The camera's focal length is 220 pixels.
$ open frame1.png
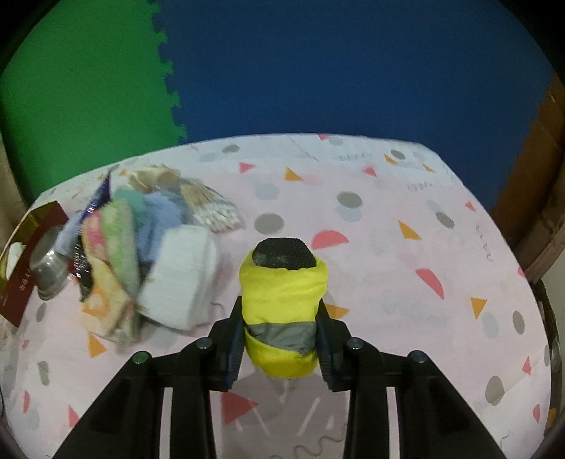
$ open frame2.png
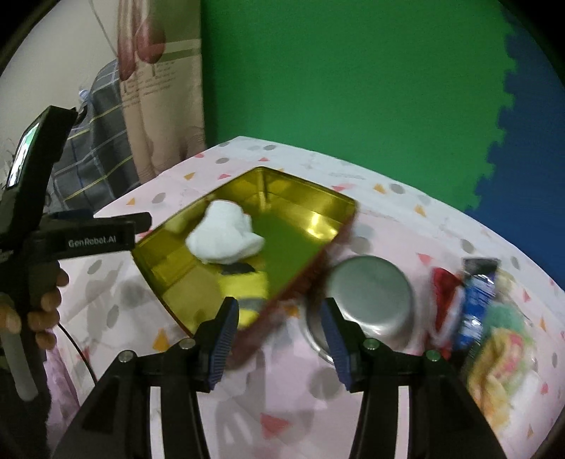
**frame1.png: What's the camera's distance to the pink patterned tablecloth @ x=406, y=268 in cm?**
Roughly 18.5 cm from the viewpoint.

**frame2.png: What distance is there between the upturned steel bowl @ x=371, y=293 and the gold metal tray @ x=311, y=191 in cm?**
Roughly 17.4 cm in a straight line.

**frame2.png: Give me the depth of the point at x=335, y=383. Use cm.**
I'd estimate 16.0 cm.

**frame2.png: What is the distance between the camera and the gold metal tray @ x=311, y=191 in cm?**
Its depth is about 30.0 cm.

